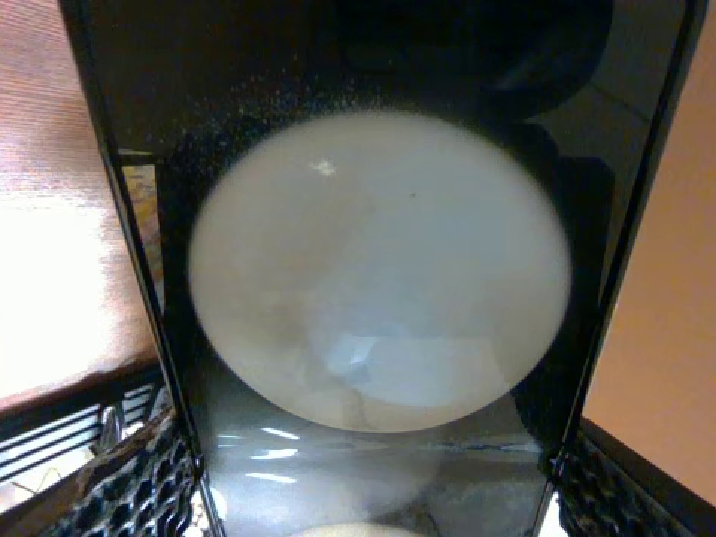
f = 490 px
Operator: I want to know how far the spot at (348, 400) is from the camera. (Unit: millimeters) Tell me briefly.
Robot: In this image, the depth of the spot at (348, 400) is roughly 84 millimeters.
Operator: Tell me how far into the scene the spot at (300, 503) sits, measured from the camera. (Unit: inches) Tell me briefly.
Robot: The spot at (300, 503) appears at a camera distance of 3.9 inches.
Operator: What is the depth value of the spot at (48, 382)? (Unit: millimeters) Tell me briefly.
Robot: Seen from the camera, the spot at (48, 382) lies at a depth of 382 millimeters.
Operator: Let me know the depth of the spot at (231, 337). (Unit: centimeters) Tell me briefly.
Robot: The estimated depth of the spot at (231, 337) from the camera is 8.0 centimeters.
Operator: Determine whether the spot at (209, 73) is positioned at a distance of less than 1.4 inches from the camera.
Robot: No.
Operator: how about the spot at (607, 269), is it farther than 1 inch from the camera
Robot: Yes.
